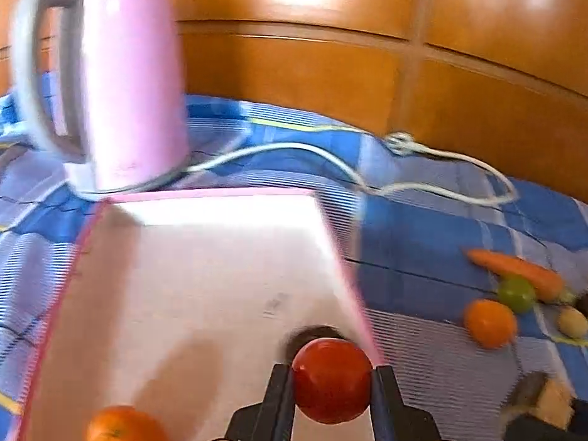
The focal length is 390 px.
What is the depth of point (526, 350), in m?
0.27
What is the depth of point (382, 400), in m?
0.10
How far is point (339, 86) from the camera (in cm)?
48.2
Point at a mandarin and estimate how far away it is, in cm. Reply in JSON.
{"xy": [127, 436], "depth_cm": 14.1}
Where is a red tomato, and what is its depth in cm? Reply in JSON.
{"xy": [333, 381], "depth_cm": 11.6}
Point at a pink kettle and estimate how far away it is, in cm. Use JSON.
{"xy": [108, 75], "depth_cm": 26.6}
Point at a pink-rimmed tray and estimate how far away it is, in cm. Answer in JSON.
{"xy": [182, 289], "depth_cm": 26.1}
